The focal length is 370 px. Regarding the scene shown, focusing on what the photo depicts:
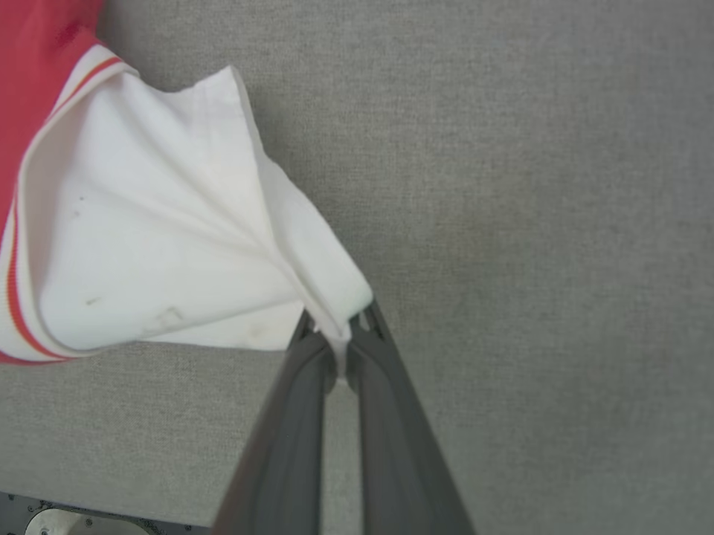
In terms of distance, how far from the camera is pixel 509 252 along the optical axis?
0.523 ft

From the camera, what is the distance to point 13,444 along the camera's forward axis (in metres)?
0.177

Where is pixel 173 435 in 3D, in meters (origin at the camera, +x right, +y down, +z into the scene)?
(-0.088, 0.081, 0.169)

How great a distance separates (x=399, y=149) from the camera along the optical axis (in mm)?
160

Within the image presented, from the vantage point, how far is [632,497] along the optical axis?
16.2 centimetres

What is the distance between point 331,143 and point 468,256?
3.08 inches

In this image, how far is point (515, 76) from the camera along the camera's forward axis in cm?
16.1

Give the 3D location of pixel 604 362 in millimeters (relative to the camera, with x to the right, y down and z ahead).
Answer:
(106, 41, 159)

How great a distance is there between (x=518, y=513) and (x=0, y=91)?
0.323 m

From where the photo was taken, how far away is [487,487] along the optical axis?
0.165 m

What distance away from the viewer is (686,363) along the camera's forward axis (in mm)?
159

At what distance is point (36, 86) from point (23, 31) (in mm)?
34

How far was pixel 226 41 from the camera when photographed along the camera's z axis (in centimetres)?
16.3

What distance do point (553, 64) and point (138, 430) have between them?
0.844 feet

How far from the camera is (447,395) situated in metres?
0.162

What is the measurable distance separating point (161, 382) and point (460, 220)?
0.514ft

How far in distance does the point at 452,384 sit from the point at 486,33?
6.19 inches

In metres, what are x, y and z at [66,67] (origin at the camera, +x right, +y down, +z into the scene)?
(-0.135, -0.093, 0.156)
